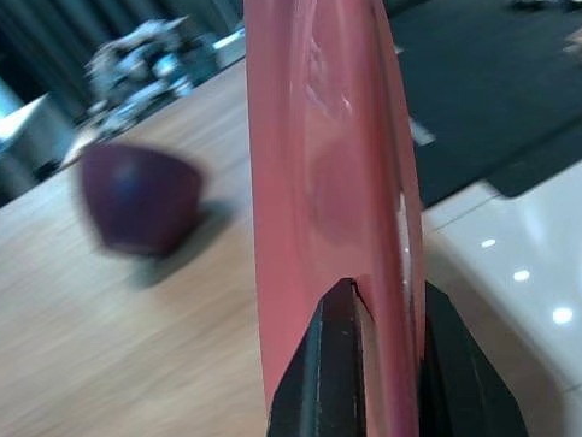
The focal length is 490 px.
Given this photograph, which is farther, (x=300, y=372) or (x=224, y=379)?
(x=224, y=379)

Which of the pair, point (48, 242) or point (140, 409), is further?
point (48, 242)

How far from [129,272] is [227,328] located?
12.0 centimetres

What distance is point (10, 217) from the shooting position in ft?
1.918

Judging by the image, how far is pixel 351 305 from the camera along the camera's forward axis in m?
0.084

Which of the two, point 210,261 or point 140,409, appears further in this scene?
point 210,261

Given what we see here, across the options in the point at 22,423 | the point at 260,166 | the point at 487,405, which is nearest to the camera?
the point at 487,405

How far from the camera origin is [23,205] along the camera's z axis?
0.597 m

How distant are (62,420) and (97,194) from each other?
12.7 centimetres

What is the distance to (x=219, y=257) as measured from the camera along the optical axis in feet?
0.934

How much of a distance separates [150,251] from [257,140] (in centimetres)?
15.9

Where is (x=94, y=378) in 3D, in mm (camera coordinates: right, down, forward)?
(-102, 84, 257)

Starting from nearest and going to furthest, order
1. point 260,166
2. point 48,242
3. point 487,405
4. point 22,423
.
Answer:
1. point 487,405
2. point 260,166
3. point 22,423
4. point 48,242

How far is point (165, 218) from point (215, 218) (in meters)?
0.031

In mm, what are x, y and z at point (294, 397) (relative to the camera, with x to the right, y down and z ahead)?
(1, 26, 70)

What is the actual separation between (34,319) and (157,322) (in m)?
0.131

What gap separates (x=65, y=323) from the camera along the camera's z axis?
12.54 inches

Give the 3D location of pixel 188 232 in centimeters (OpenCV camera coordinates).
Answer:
(-6.8, 1.0, 32.9)

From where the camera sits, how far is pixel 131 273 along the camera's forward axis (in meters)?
0.323

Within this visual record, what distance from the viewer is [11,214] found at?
591mm

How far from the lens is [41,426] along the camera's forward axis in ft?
0.819

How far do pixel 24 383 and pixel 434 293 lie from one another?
285mm

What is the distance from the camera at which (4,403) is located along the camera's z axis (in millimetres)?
284
